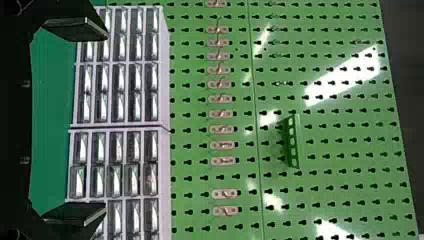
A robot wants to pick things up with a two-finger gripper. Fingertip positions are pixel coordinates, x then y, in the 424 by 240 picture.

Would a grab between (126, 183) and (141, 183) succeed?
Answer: Yes

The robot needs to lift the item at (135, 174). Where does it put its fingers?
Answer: [[132, 160], [133, 198]]

